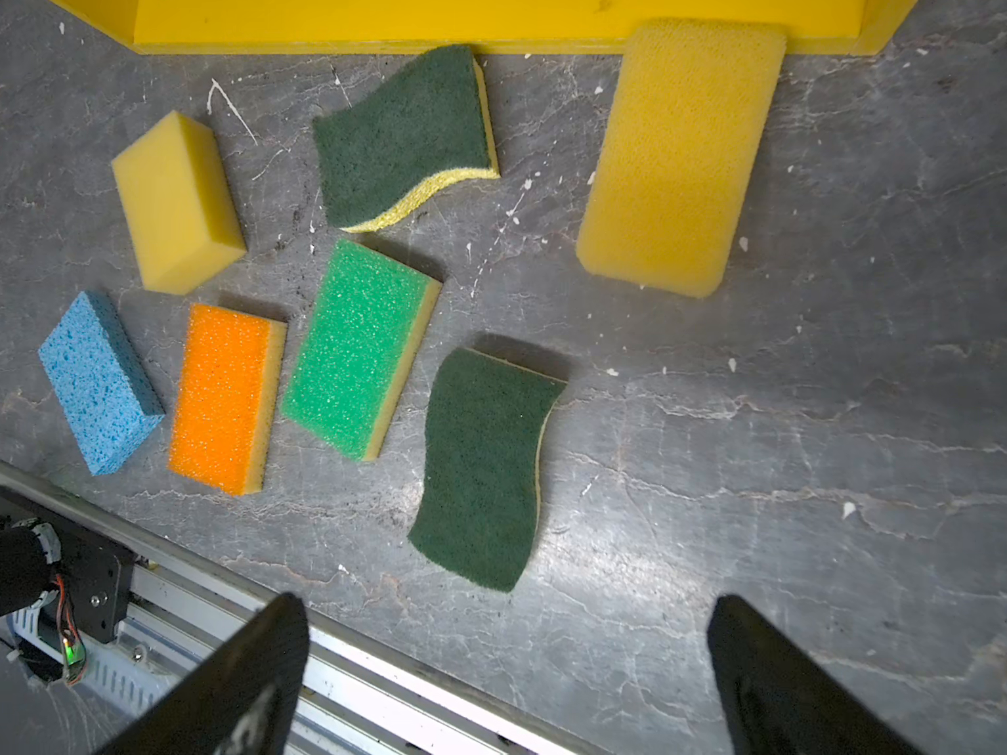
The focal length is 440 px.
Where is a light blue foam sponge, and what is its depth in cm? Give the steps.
Position in the image: (88, 359)
Opposite edges: (65, 314), (132, 452)
Size in pixels = √((132 - 65)² + (452 - 314)²) = 153 px
Physical size ≈ 12.6 cm
Distance from the camera = focal length × physical size / size in pixels = 440 × 12.6 / 153 = 36.2 cm
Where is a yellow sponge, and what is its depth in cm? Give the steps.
Position in the image: (697, 83)
Opposite edges: (607, 131), (751, 166)
Size in pixels = √((751 - 607)² + (166 - 131)²) = 148 px
Physical size ≈ 6.8 cm
Distance from the camera = focal length × physical size / size in pixels = 440 × 6.8 / 148 = 20.2 cm
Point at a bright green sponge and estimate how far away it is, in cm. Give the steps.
Position in the image: (373, 307)
Opposite edges: (323, 439), (391, 259)
Size in pixels = √((391 - 323)² + (439 - 259)²) = 192 px
Physical size ≈ 11.2 cm
Distance from the camera = focal length × physical size / size in pixels = 440 × 11.2 / 192 = 25.7 cm
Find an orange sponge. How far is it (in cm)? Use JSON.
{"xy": [224, 411], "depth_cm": 30.2}
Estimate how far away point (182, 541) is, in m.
0.34
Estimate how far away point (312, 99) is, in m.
0.31
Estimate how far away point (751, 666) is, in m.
0.08
